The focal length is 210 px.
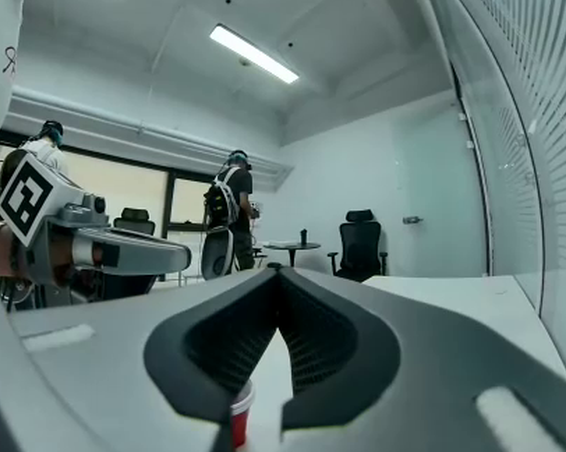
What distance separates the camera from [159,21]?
1611mm

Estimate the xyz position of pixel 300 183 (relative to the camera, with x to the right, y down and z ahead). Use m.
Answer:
(0.317, -0.757, 3.750)

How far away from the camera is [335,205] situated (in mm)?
3234

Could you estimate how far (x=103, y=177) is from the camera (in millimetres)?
2425

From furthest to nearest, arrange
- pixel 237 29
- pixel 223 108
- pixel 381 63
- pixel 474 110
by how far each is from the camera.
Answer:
pixel 223 108 > pixel 381 63 > pixel 237 29 > pixel 474 110

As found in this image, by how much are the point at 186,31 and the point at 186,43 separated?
234 millimetres

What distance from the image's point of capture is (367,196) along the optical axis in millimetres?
2834

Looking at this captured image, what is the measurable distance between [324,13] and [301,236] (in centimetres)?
313.1

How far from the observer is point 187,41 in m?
2.018

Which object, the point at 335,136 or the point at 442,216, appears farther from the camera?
the point at 335,136

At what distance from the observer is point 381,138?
263.1 cm

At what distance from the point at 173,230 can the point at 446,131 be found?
4.099 meters

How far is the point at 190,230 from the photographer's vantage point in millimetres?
3429

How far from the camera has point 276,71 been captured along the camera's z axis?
215.9 cm

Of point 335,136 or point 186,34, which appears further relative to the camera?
point 335,136

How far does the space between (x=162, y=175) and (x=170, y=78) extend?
1.547 metres

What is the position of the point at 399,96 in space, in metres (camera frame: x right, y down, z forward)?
(1.689, -1.729, 2.373)

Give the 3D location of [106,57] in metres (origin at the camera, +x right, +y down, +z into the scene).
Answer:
(-2.529, -2.139, 1.779)

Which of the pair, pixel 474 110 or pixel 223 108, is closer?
pixel 474 110

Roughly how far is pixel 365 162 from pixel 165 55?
345.8 cm

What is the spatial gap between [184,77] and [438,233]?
4.234 meters

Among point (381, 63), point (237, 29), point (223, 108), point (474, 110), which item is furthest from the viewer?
point (223, 108)

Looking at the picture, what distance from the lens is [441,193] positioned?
83.71 inches
